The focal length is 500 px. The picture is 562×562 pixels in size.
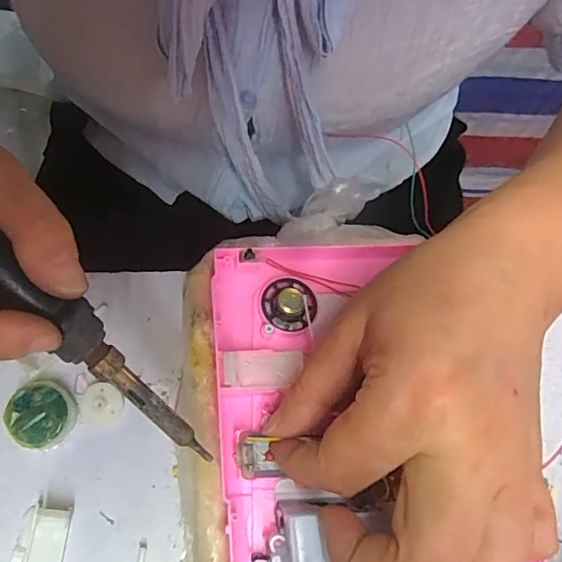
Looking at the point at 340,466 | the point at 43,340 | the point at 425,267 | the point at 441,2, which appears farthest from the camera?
the point at 441,2

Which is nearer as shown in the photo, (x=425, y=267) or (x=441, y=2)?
(x=425, y=267)

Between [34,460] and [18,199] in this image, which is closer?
[18,199]

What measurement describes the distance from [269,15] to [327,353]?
6.01 inches

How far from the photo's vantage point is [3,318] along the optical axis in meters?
0.142

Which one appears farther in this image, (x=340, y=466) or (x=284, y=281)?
(x=284, y=281)

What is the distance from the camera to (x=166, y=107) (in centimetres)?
26.2

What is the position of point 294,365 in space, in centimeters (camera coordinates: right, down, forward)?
(0.5, 4.1, 24.4)

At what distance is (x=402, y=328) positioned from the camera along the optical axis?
179 mm

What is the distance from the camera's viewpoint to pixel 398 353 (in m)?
0.174

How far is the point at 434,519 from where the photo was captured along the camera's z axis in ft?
0.524

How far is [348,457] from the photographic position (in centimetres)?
17.5

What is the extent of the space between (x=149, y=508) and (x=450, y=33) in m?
0.273

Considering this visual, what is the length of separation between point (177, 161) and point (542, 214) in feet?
0.734

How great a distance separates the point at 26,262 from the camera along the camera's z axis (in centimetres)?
15.2

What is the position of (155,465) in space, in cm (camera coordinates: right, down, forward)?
(-6.7, 9.7, 25.3)

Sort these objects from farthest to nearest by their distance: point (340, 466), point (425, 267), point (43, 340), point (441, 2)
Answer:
point (441, 2)
point (425, 267)
point (340, 466)
point (43, 340)

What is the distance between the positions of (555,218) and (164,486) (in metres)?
0.215

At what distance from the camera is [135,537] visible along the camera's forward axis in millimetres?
239

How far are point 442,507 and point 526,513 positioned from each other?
0.032 meters

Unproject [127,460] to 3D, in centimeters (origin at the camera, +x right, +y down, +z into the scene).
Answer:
(-8.1, 9.4, 25.1)

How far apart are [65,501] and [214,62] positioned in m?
0.230

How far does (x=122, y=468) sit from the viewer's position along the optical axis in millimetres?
249
